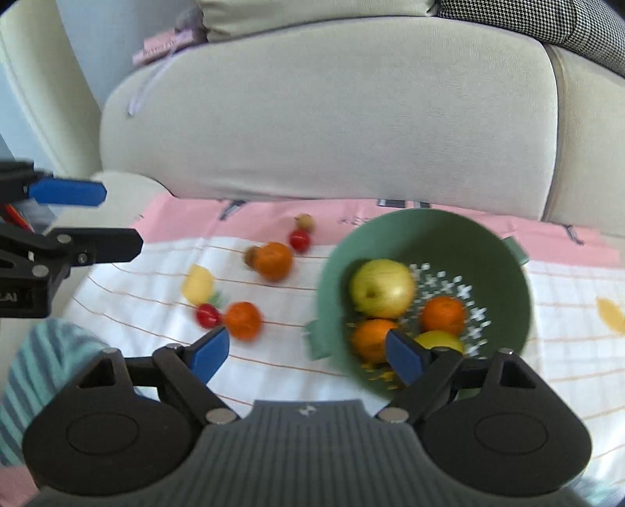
1. Determine the distance from the point at x=371, y=302 to the green colander bowl seen at x=429, y=234. (Unit: mm) Digits only.
100
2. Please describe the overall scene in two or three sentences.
The scene shows a pale upholstered sofa covered in part by a white cloth with thin lines and a pink border. A green colander holding yellow and orange fruit-like items rests on the cloth, with further small orange, red and yellow items lying to its left. A black gripper with blue pads occupies the foreground, and part of another black device with a blue pad is visible at the left edge.
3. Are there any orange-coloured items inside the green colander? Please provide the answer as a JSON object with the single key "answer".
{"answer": "yes"}
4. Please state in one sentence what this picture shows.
A black gripper with blue pads is positioned above a pink-edged white cloth on a light-coloured sofa, where a green colander and several pieces of fruit have been placed.
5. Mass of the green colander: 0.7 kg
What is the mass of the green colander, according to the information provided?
The mass of the green colander is 0.7 kg.
6. Compare the depth of the point at x=327, y=70 and the green colander bowl seen at x=429, y=234; which is closer to the camera?
green colander bowl seen at x=429, y=234
